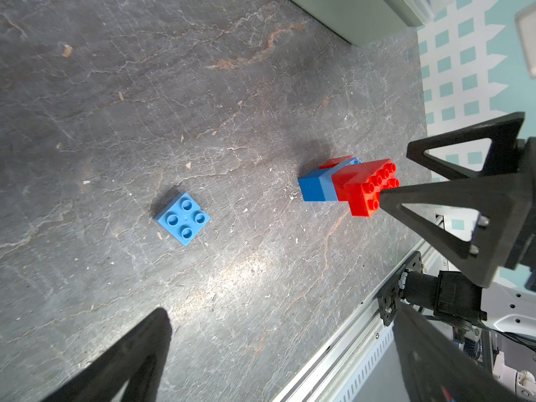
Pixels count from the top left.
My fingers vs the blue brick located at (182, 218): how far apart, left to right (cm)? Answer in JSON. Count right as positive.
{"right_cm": -8.3}
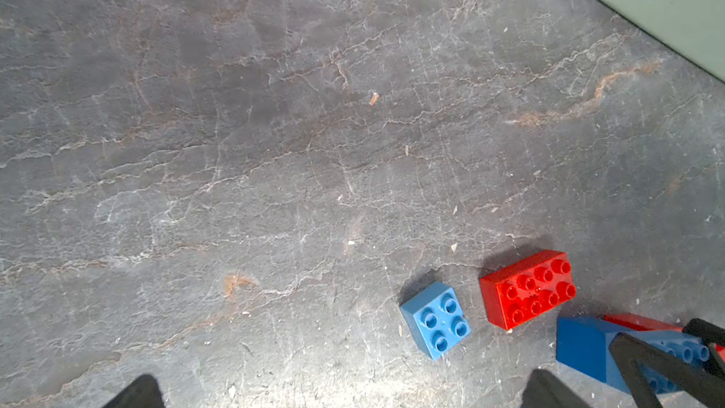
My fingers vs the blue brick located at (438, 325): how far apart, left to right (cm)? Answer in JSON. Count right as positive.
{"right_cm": 6.3}
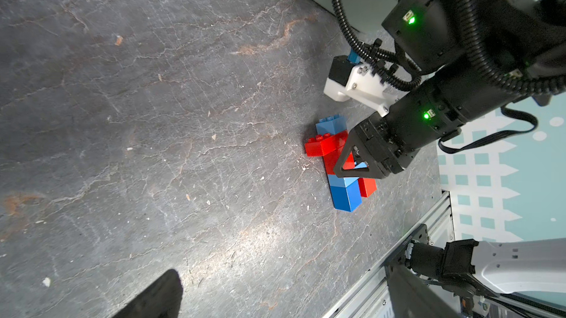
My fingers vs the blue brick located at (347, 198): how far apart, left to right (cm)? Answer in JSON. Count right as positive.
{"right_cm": 9.8}
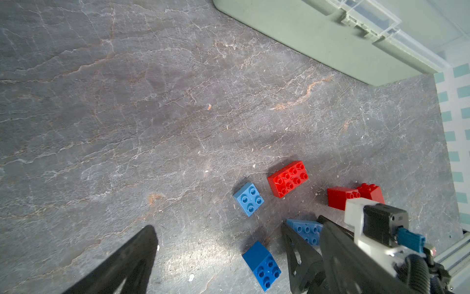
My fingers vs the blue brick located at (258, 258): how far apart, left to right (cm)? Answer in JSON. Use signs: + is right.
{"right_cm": 3.1}
